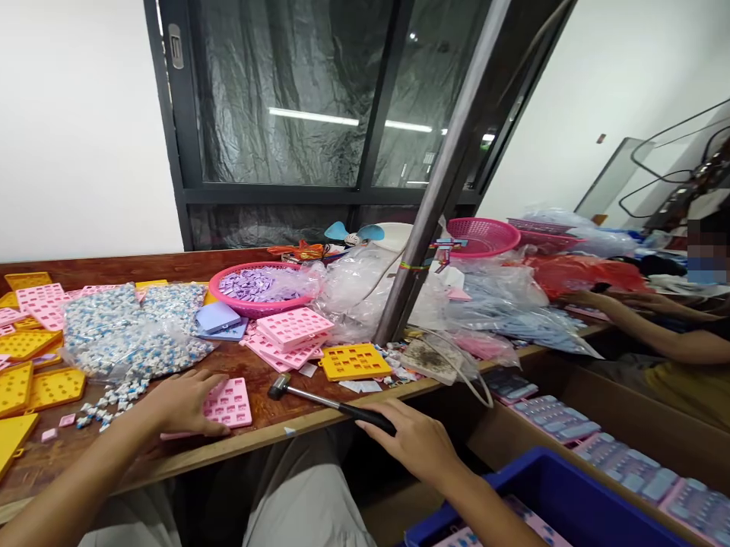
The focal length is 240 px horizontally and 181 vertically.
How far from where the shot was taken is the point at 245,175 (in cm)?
84.6

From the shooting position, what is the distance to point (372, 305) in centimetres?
58.1

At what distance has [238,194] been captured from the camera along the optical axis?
2.478ft

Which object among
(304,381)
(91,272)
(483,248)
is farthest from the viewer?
(483,248)

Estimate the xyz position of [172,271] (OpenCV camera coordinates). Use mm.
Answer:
(-671, -11, 701)

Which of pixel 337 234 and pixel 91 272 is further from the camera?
pixel 337 234

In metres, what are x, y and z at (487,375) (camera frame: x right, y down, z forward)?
(0.330, 0.397, 0.900)

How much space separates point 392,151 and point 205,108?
0.86 meters

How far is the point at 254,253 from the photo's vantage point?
0.87 meters

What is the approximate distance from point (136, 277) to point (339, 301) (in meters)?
0.71

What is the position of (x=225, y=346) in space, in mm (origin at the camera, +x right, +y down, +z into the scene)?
(-323, 240, 515)

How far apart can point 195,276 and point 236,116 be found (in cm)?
77.8

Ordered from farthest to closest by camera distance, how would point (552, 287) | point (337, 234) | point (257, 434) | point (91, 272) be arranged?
point (552, 287)
point (337, 234)
point (91, 272)
point (257, 434)

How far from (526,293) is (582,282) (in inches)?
17.39

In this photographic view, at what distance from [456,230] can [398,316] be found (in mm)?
1197

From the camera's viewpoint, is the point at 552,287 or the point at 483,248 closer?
the point at 552,287

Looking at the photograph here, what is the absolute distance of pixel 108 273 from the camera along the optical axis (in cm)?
57.0

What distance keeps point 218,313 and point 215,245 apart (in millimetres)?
591

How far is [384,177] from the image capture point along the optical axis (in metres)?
1.35

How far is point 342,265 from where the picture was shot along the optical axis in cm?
69.2

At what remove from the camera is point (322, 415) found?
1.347 ft

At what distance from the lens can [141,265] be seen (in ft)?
2.05

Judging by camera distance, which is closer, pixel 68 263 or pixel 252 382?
pixel 252 382
